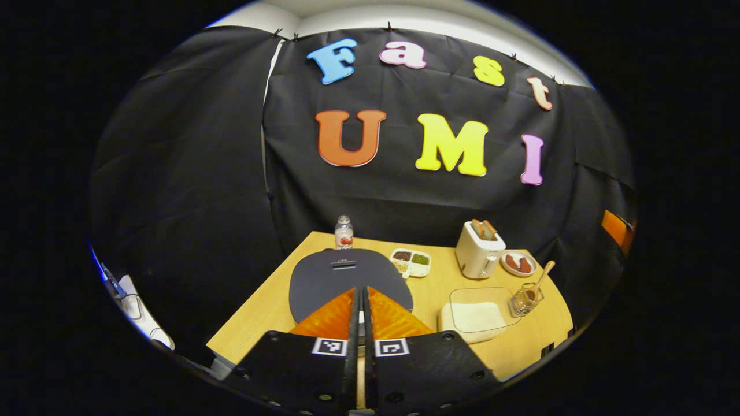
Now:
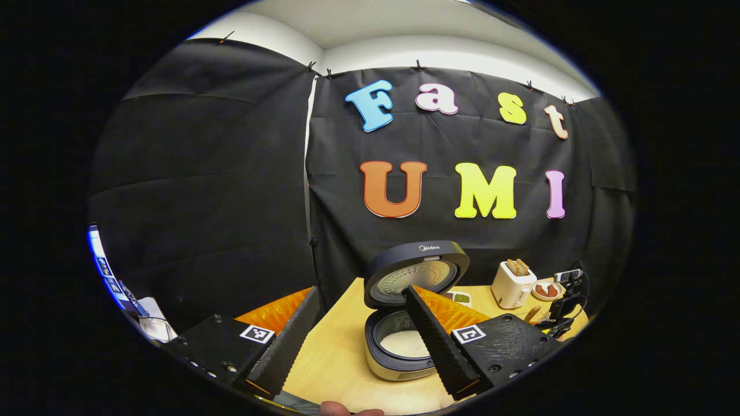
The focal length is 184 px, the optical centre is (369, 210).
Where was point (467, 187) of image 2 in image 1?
[431, 138]
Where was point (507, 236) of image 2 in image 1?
[475, 196]
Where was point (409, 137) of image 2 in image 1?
[369, 87]
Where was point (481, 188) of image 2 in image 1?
[447, 140]
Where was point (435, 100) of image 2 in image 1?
[401, 56]
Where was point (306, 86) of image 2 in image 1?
[270, 50]
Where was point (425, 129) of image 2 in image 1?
[388, 80]
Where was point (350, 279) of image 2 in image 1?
[305, 231]
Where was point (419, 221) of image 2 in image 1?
[377, 171]
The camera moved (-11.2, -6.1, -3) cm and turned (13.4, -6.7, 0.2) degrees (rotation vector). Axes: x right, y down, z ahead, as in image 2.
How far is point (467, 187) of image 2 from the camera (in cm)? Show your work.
Same point in image 1: (431, 138)
Lens distortion: too large to triangulate
Depth by eye ≈ 79.8 cm
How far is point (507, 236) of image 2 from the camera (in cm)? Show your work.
Same point in image 1: (475, 196)
Lens distortion: too large to triangulate
Depth by eye ≈ 72.8 cm
